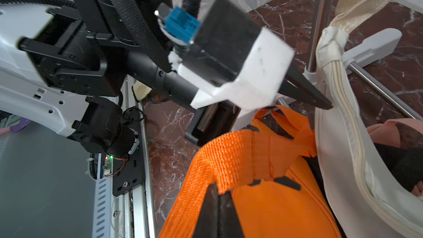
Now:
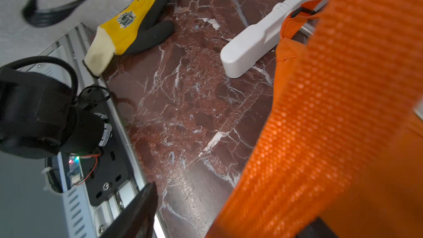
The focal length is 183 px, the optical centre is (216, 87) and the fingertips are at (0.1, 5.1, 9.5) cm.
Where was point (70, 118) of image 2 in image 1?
[118, 130]
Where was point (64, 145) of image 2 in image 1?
[110, 147]
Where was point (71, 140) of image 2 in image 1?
[114, 145]
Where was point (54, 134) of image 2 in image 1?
[110, 138]
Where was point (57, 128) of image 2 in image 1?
[112, 135]
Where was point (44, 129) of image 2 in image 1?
[107, 134]
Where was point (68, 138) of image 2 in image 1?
[113, 143]
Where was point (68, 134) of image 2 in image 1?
[114, 140]
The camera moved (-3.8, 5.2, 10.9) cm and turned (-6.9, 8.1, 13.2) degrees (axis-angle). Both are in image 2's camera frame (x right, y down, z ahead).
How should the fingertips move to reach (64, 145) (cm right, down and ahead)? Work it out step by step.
Same point in image 1: (110, 147)
Lens distortion: small, but non-square pixels can throw off triangulation
Depth ~ 24.5 cm
Right of the camera ~ -20.3 cm
Down from the camera ~ 7.3 cm
From the fingertips = (right, down, depth) - fingertips = (-20.3, 7.3, 24.5) - (0.1, 5.1, 9.5) = (-20.4, 2.2, 15.0) cm
Would the fingertips close on that exact spot? no
